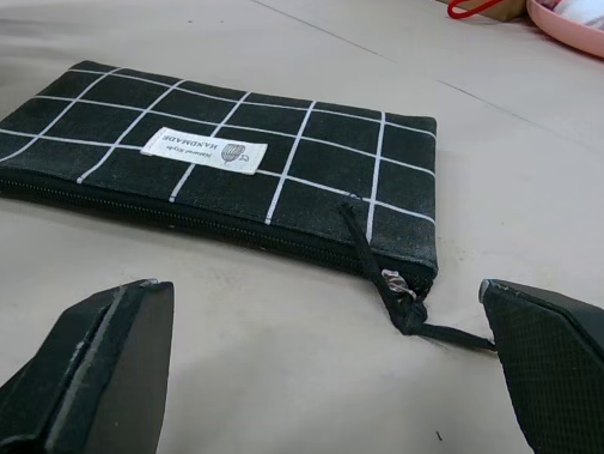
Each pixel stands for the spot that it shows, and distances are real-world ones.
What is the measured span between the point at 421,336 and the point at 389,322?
0.012 metres

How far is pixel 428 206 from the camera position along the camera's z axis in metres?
0.206

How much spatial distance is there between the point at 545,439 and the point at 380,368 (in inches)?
3.11

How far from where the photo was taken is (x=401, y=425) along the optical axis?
0.457 feet

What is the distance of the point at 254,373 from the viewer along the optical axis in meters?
0.148

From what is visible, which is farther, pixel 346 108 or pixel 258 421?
pixel 346 108

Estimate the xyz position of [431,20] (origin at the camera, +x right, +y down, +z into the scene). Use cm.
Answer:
(13.1, -20.9, 49.5)

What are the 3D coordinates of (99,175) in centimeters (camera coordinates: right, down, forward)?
(-8.2, -2.1, 18.8)

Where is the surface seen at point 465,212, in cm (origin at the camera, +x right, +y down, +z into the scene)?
(8.0, -0.7, 23.6)

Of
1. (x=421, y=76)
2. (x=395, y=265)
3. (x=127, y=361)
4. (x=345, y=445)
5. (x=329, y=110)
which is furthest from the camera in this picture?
(x=421, y=76)

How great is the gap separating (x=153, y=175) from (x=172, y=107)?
2.56 inches

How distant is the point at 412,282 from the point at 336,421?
5.9 centimetres

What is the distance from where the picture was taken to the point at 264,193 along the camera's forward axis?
19.2 cm

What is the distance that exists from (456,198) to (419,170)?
33mm

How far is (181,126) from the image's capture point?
0.227 metres

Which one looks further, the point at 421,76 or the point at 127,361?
the point at 421,76

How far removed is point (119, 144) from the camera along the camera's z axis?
20.8 cm

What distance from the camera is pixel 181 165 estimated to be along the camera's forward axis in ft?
0.656

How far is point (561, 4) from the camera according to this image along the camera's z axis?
0.493 m

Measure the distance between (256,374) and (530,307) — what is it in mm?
90

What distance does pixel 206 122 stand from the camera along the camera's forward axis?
0.233 m

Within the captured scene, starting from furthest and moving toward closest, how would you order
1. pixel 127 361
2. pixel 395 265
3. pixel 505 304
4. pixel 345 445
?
pixel 395 265 > pixel 345 445 > pixel 505 304 > pixel 127 361

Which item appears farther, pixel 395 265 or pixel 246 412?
pixel 395 265
